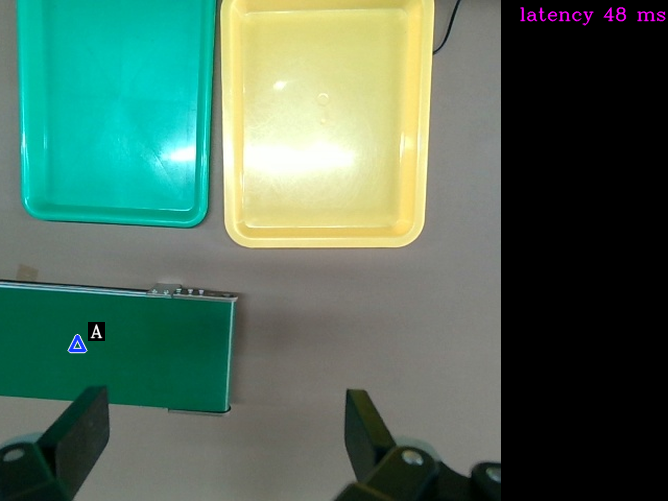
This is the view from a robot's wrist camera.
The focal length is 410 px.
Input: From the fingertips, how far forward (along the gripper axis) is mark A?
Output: roughly 35.1 cm
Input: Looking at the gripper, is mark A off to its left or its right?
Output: left
